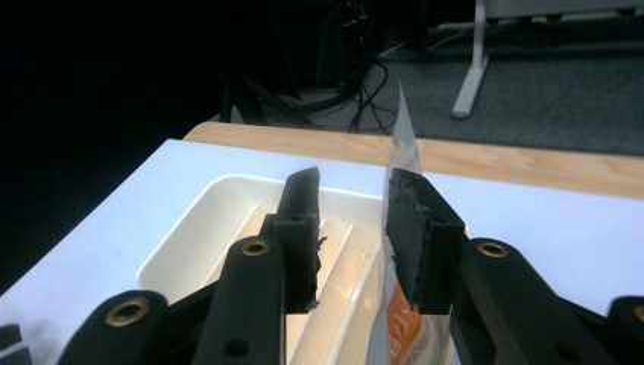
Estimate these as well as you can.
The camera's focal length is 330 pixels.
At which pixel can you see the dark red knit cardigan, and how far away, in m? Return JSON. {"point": null, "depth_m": null}
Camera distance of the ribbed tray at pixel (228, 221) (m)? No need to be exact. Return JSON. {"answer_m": 0.3}
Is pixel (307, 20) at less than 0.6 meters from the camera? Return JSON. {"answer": false}
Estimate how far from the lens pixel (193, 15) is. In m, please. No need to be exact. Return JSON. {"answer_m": 1.3}
